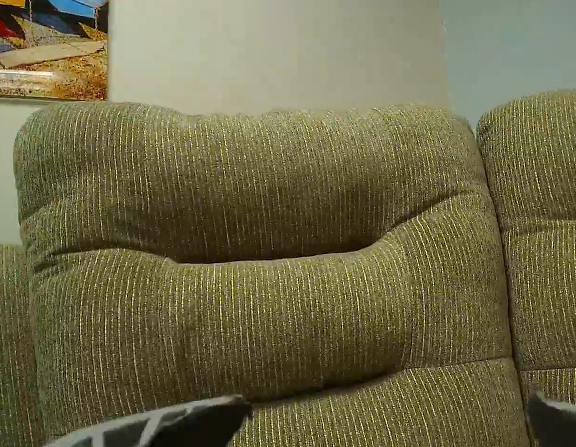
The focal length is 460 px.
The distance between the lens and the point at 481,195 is 699 millimetres.
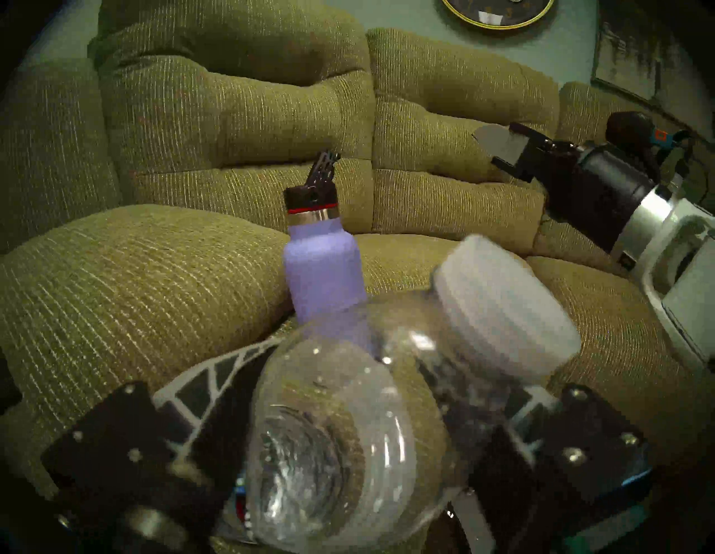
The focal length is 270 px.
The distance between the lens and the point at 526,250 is 933 millimetres.
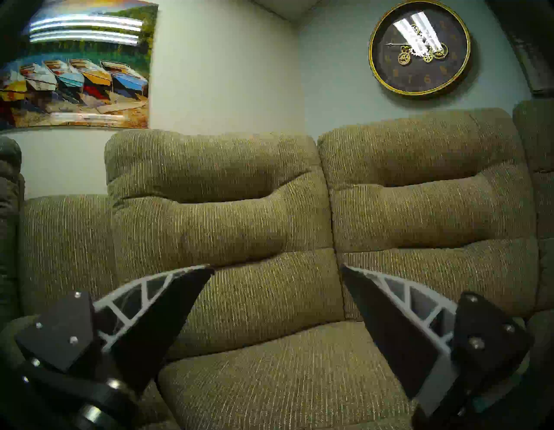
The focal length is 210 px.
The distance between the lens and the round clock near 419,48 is 918 millimetres.
